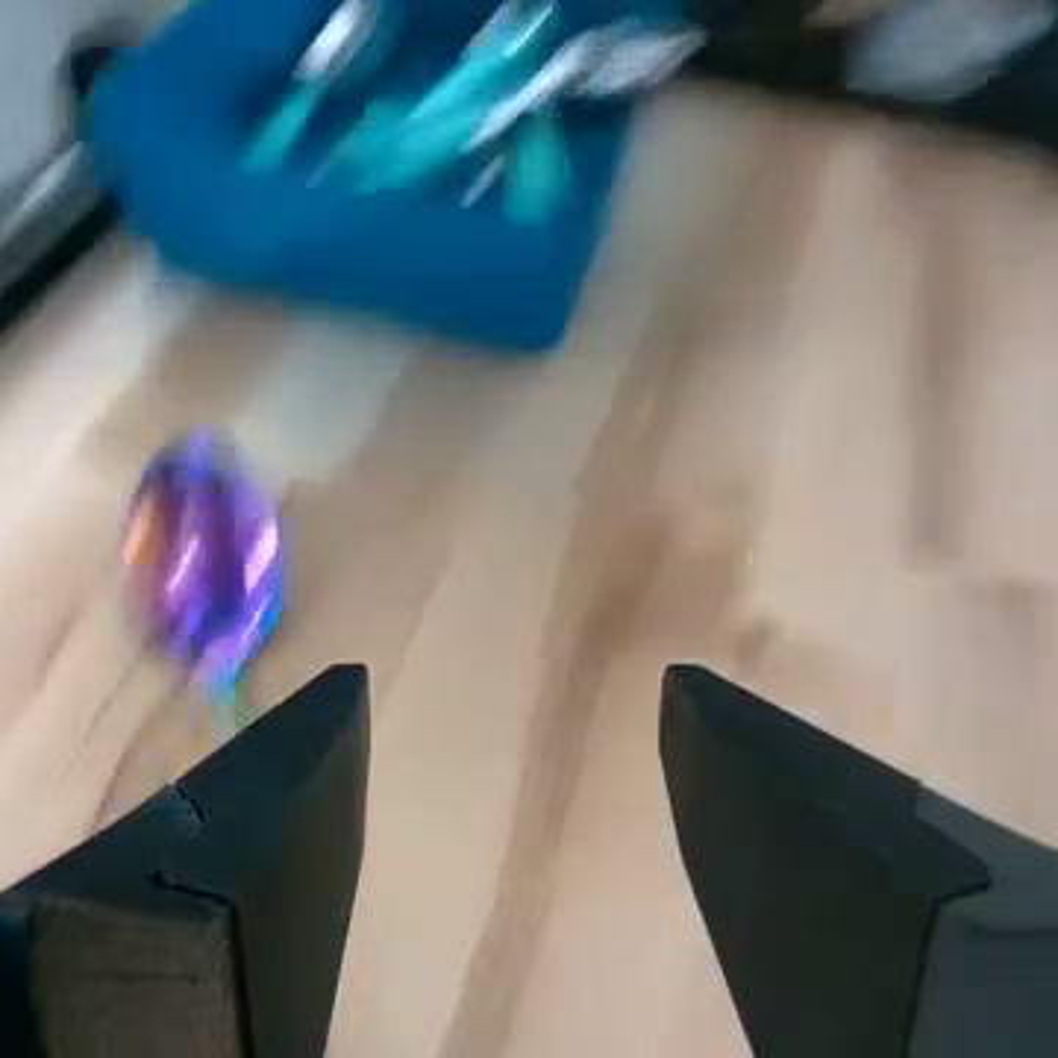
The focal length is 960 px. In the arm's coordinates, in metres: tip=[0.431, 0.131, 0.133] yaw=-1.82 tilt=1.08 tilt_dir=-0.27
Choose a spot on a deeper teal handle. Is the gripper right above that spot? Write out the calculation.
Deeper teal handle: pixel (283, 133)
Going straight down, the gripper lands at: (460, 1031)
Error right in the picture ≈ -0.073 m
Error up in the picture ≈ 0.357 m
Picture right, in the arm's axes = (cos(yaw), sin(yaw)) = (cos(-1.82), sin(-1.82)) = (-0.247, -0.969)
Picture up, in the arm's axes = (-sin(yaw), cos(yaw)) = (0.969, -0.247)
Move = error right × picture right + error up × picture up = -0.073 × (-0.247, -0.969) + 0.357 × (0.969, -0.247) = (0.364, -0.017) m
New position = tip + move = (0.431, 0.131) + (0.364, -0.017) = (0.795, 0.114) m
Length of the move = √(0.364² + (-0.017)²) = 0.364 m
Lined up (within 0.02 m)? 0.364 ≥ 0.02, so no
